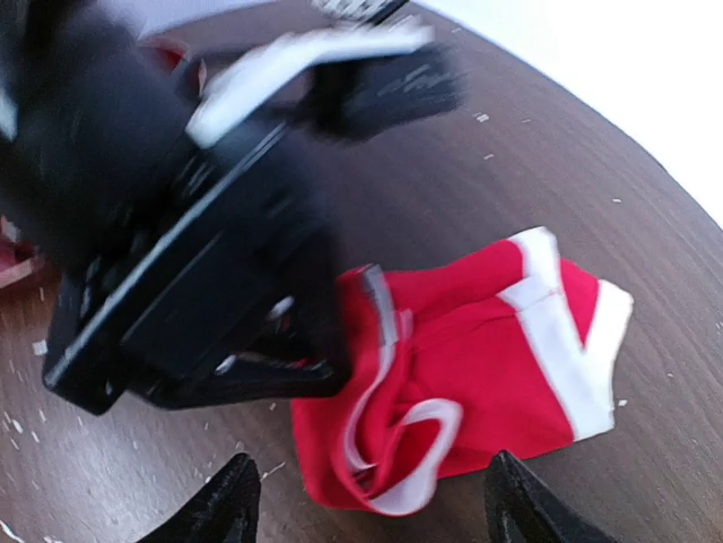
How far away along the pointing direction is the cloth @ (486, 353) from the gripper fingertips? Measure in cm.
7.1

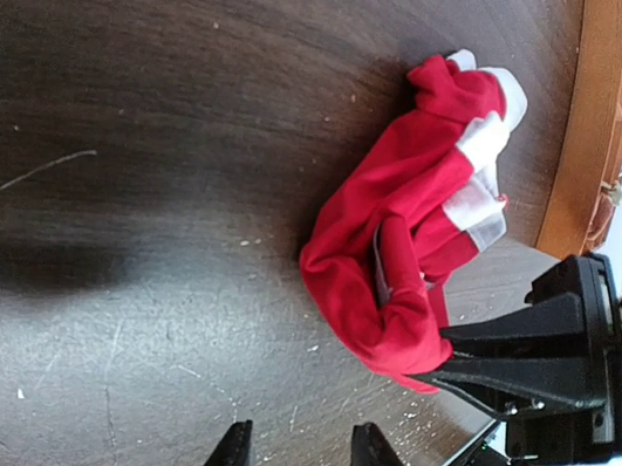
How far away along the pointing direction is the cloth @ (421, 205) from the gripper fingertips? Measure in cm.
7.2

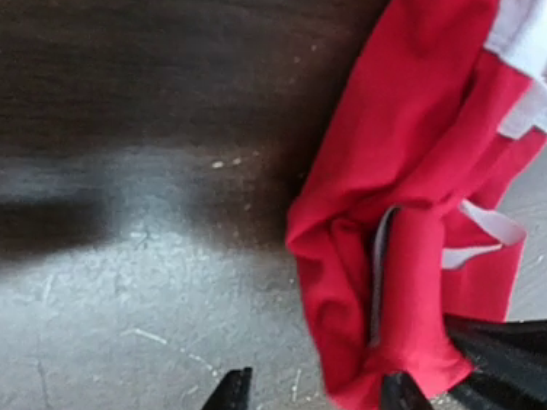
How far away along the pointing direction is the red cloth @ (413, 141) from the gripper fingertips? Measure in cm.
5.4

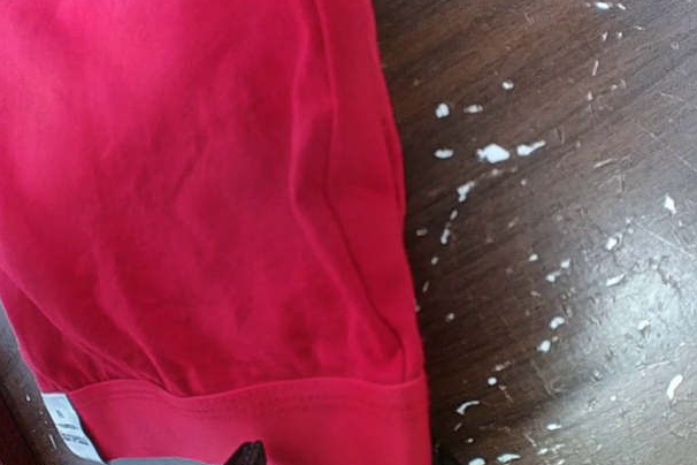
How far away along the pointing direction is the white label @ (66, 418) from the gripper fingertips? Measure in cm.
2.3

